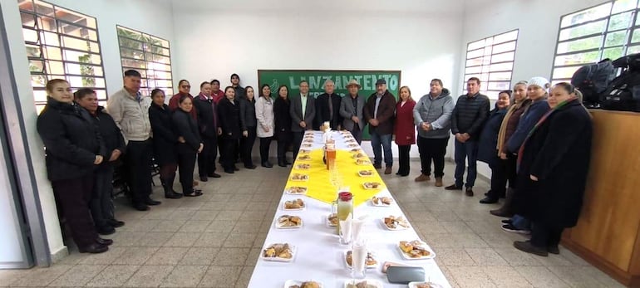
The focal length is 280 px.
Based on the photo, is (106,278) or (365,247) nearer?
(365,247)

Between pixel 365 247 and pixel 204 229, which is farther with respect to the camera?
pixel 204 229

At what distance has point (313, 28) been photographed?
527 cm

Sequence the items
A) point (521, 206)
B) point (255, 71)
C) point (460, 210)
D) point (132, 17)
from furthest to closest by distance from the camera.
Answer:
point (255, 71), point (132, 17), point (460, 210), point (521, 206)

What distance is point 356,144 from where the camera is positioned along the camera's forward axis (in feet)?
11.5

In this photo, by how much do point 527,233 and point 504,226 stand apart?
0.20 metres

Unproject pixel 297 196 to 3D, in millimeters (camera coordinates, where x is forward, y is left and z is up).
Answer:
(1879, 155, -354)

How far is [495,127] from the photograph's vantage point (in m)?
3.41

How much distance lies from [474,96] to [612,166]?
171 cm

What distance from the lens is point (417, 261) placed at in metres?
1.18

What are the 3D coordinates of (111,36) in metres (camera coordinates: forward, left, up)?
(3.63, 2.73, 1.42)

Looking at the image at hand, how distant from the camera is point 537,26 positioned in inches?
140

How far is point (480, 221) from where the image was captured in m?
3.07

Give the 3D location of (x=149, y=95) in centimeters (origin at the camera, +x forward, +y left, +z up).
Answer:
(438, 270, 76)

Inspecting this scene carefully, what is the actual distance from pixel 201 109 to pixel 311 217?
3297 millimetres

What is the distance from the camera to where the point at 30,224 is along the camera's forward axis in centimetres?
215

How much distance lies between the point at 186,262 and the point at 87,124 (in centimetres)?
146

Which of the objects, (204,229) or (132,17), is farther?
(132,17)

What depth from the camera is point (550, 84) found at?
10.7 feet

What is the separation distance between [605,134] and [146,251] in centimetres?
392

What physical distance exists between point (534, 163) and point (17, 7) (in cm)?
414

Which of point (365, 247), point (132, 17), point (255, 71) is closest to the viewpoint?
point (365, 247)

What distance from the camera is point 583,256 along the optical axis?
2.37m
